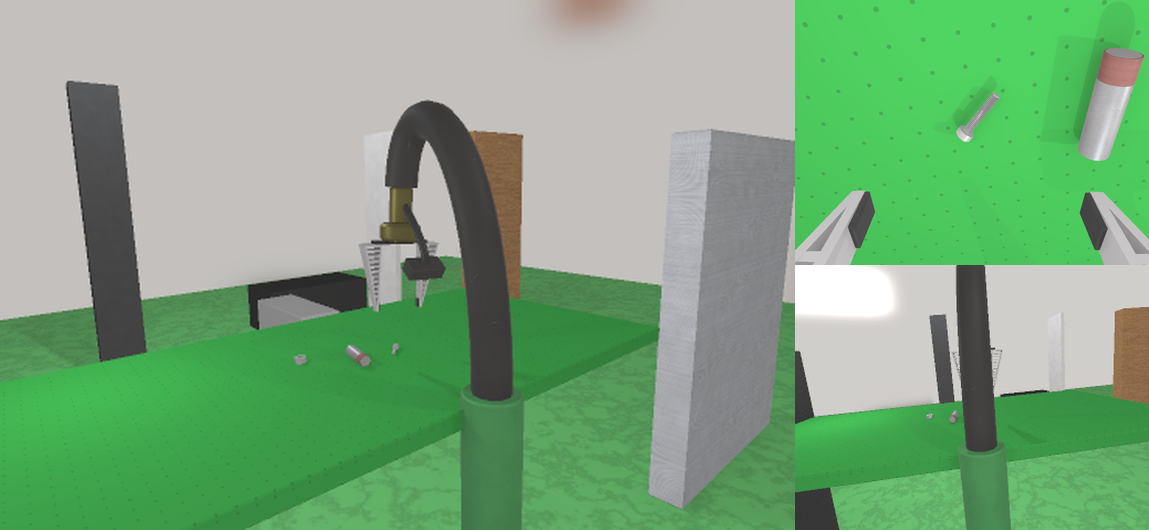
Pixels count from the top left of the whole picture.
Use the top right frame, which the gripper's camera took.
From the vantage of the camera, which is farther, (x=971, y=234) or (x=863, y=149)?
(x=971, y=234)

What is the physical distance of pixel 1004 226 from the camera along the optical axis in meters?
0.251

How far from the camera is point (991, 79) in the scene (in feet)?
0.572

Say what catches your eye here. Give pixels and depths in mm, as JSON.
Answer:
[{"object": "battery", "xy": [1109, 102], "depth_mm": 163}, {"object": "bolt", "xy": [968, 129], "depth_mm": 184}]

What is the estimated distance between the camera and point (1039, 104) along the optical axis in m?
0.185

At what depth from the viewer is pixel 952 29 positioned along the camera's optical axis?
157mm

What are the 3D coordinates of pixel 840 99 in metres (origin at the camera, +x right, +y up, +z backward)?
(-0.085, 0.022, -0.179)

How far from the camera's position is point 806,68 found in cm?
16.7

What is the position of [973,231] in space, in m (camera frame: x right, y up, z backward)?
(0.001, -0.091, -0.254)

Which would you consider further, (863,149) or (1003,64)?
(863,149)

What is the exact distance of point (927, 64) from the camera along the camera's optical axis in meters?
0.168

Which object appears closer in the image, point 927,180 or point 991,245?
point 927,180

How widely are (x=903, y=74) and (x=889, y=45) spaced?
0.062 feet

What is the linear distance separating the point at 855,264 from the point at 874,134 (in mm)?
161

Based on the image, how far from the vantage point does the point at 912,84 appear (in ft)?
0.573

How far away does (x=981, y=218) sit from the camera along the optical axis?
0.803 ft

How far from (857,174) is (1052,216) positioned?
0.551 ft

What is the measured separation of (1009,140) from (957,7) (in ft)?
0.313
